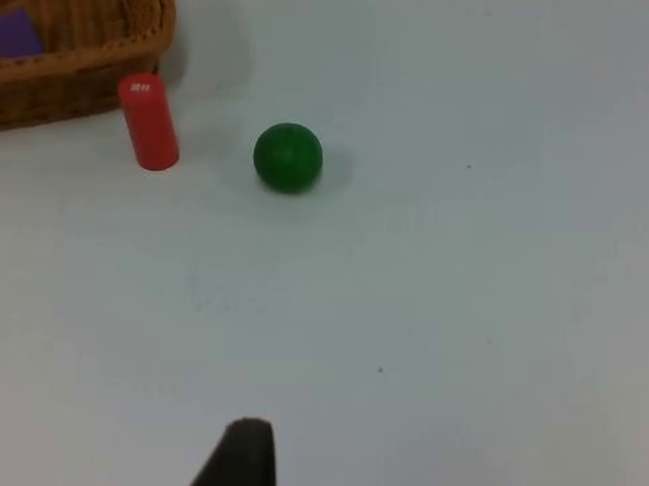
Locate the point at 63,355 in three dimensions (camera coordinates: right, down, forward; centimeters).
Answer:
(-14.6, 6.3, 45.6)

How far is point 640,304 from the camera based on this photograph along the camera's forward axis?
472 millimetres

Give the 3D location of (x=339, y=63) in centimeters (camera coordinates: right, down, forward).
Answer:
(1.1, -13.7, 63.0)

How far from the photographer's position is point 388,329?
0.463 meters

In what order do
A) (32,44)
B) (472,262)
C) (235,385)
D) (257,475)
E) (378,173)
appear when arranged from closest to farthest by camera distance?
(257,475), (235,385), (472,262), (378,173), (32,44)

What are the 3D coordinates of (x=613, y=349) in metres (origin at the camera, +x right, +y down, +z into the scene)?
(0.157, 0.058, 0.451)

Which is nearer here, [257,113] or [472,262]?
[472,262]

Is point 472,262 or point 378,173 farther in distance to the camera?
point 378,173

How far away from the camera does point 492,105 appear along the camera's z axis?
23.31 inches

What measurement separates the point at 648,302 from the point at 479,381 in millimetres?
114

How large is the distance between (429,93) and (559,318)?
21.3 cm

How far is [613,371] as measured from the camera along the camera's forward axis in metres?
0.442

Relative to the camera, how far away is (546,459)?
1.340ft

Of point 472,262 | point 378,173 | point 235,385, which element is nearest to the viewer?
point 235,385

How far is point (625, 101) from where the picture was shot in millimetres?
592

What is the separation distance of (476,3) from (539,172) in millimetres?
202

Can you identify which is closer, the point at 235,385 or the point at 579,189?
the point at 235,385

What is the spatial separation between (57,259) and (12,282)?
2.9cm

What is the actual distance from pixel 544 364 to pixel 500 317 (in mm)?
37

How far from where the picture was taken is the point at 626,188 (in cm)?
53.3

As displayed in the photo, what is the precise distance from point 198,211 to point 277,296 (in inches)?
3.51

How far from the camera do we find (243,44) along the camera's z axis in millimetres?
648

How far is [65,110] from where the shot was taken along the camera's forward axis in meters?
0.580
